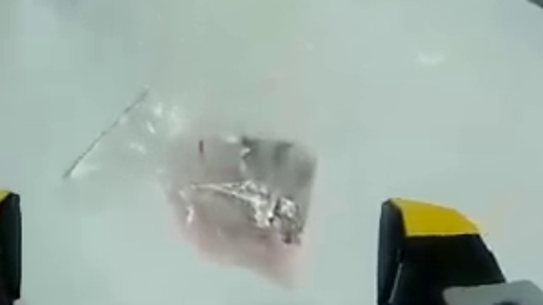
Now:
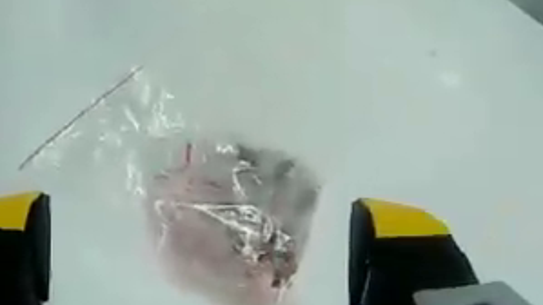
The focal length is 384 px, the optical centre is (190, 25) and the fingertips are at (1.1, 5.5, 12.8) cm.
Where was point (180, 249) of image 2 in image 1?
[205, 222]
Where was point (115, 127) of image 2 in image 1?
[138, 137]
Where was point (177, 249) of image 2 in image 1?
[202, 223]
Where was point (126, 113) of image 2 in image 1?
[146, 125]
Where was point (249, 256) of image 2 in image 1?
[261, 221]
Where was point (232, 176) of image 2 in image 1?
[240, 161]
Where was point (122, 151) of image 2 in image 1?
[147, 155]
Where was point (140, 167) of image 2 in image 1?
[165, 166]
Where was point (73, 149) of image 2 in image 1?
[105, 159]
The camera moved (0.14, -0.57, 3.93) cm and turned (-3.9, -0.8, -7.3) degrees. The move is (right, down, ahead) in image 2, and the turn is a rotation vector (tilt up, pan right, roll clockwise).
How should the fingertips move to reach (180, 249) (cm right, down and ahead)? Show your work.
Match in image 1: (205, 222)
Lens distortion: too large to triangulate
Depth ~ 13.8 cm
Right of the camera ~ -0.4 cm
Down from the camera ~ 9.2 cm
From the fingertips = (right, down, depth) - fingertips = (-0.4, 9.2, 13.8) - (1.1, 5.5, 12.8) = (-1.5, 3.7, 1.0) cm
Between the fingers? no
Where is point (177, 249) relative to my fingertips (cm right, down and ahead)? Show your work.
Match in image 1: (202, 223)
Lens distortion: too large to triangulate
Depth ~ 13.8 cm
Right of the camera ~ -0.5 cm
Down from the camera ~ 9.2 cm
From the fingertips = (right, down, depth) - fingertips = (-0.5, 9.2, 13.8) - (1.1, 5.5, 12.8) = (-1.6, 3.7, 1.0) cm
Between the fingers? no
